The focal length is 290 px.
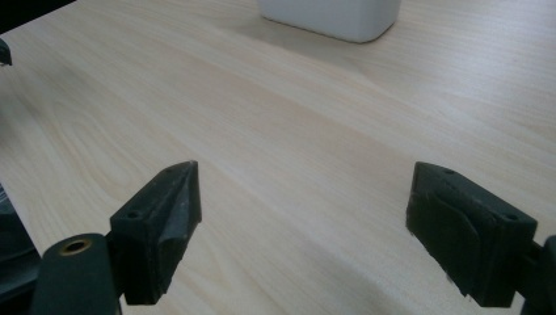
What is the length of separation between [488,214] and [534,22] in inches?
11.18

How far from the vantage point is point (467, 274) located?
0.233ft

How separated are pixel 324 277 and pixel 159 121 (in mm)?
176

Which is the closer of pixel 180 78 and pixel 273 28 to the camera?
pixel 180 78

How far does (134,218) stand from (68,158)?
8.17 inches

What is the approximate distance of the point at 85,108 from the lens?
26.1cm

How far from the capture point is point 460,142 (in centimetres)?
18.3

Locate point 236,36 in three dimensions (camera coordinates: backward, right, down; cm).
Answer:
(-30.2, -4.3, -12.9)

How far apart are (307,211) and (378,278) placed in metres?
0.05

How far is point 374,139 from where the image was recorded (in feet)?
0.64

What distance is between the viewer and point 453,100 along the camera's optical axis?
0.675 ft

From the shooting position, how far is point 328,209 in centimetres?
16.7

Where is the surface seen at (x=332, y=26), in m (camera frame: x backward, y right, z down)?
(-0.262, 0.051, -0.120)

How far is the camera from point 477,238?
0.07 m

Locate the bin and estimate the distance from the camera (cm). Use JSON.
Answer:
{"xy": [331, 17], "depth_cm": 25.6}

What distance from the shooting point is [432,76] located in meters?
0.22

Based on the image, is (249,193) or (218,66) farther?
(218,66)
